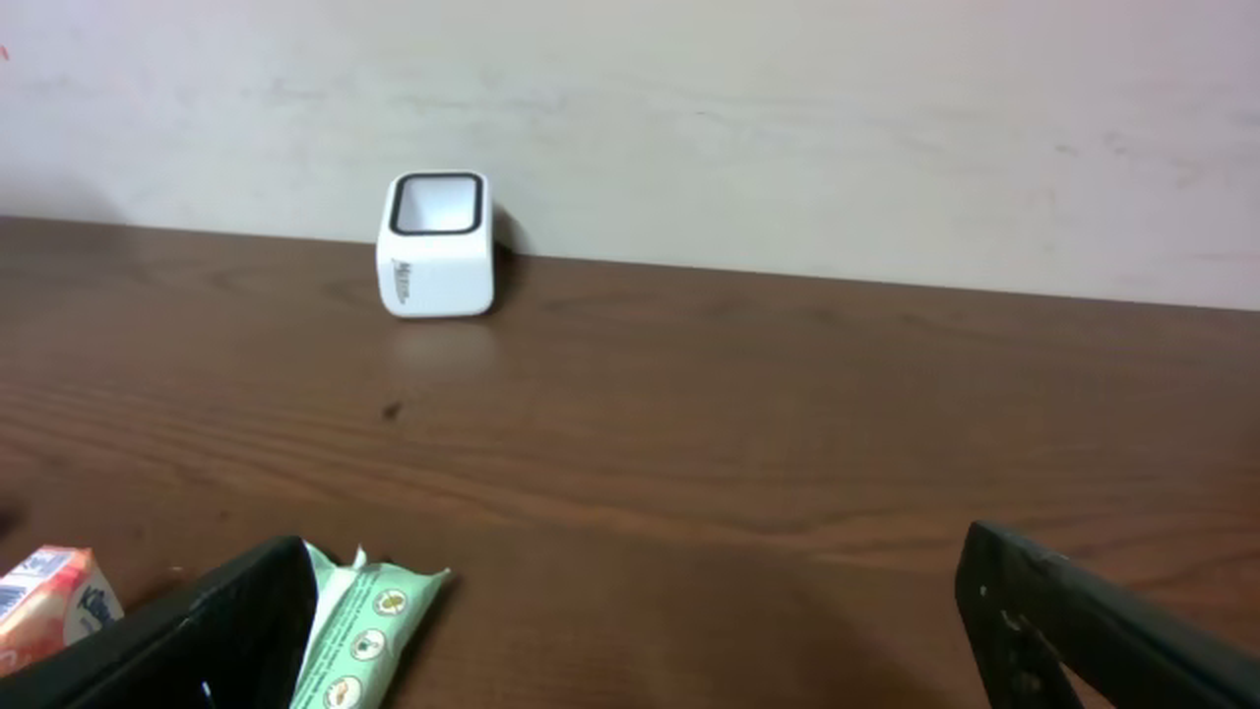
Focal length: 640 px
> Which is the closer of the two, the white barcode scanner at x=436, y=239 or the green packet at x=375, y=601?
The green packet.
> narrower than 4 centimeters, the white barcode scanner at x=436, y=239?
Nope.
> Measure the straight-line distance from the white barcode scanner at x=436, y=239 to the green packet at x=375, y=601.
About 304 millimeters.
